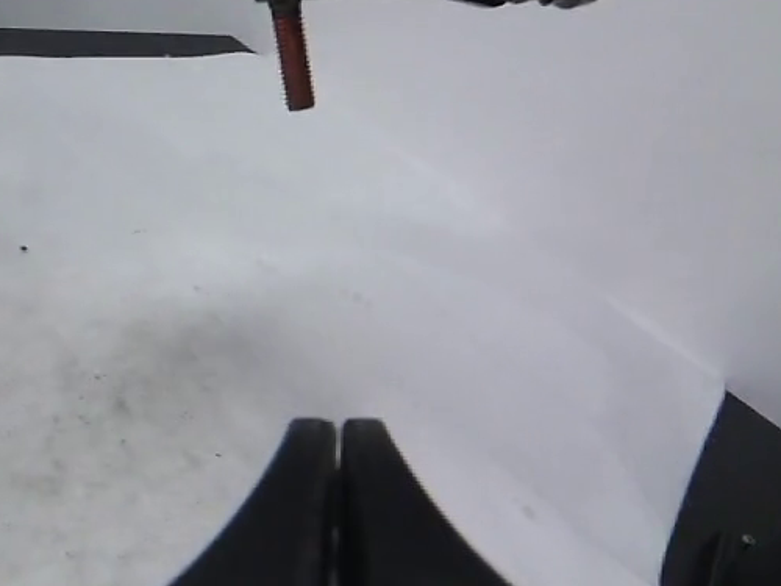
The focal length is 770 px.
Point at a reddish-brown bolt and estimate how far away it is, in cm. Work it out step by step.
Pixel: (288, 21)
Endpoints: (284, 0), (302, 110)
Size in the image = sqrt((302 - 284)**2 + (110 - 0)**2) = 111 px
Actual size ~ 3.4 cm
Distance = focal length * actual size / size in the image = 770 * 3.4 / 111 = 23.6 cm
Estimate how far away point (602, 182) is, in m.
0.723
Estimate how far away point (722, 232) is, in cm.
67.5
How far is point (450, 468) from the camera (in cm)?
45.2
